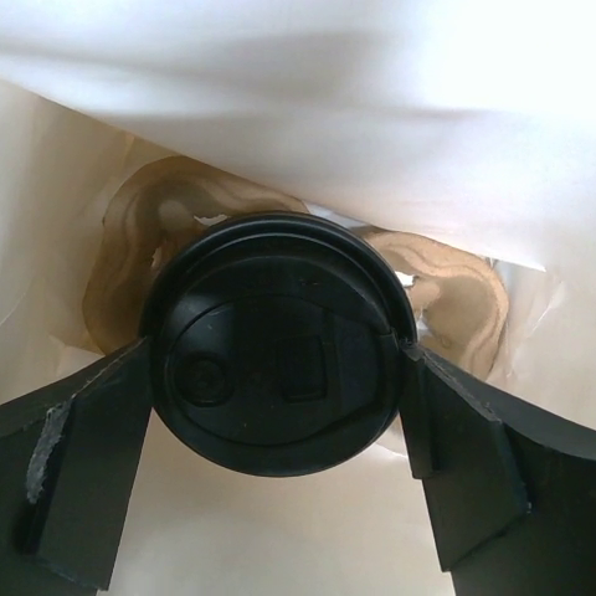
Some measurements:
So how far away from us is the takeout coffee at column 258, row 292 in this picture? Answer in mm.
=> Somewhere near 134 millimetres.
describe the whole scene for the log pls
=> A wrist camera looks down into what appears to be a pale paper bag. Two dark gripper jaws sit on either side of a cup with a round black lid, and a brown molded carrier is visible beneath it. The upper part of the view is bright, with pale paper folding across it.
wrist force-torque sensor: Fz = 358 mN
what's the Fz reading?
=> 358 mN
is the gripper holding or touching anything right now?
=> Yes, its two jaws are closed around a round black lid, one on each side.
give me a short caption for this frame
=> Gripper at a lidded cup in a bag
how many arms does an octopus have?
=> Eight
